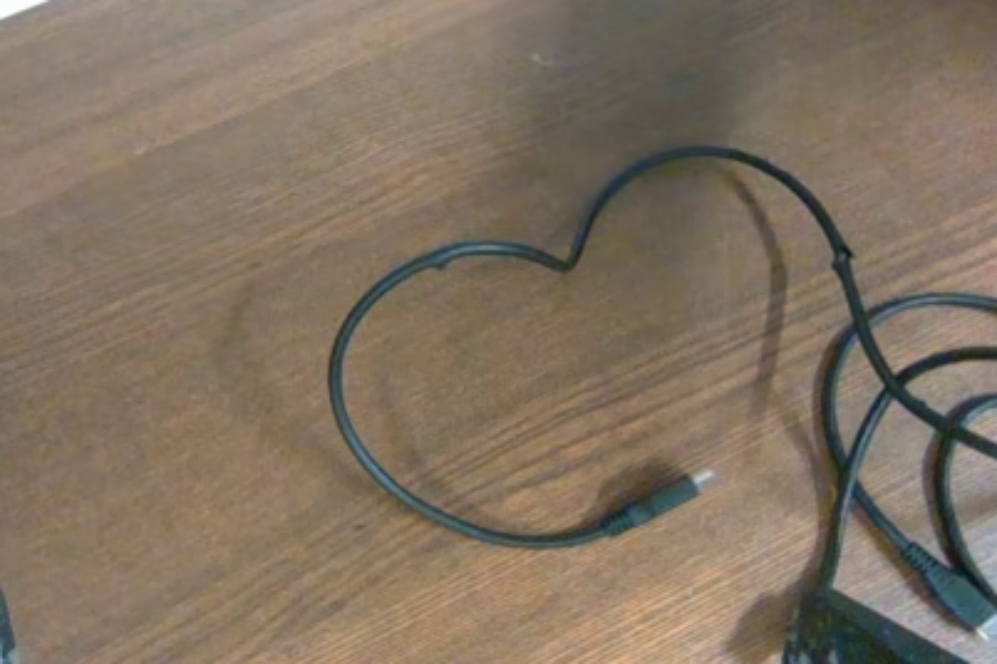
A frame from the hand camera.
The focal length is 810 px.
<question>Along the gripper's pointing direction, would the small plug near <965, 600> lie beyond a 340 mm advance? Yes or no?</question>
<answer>No.</answer>
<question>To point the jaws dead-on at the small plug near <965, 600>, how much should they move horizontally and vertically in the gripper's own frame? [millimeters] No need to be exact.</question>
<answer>Move 231 mm right and 172 mm down.</answer>
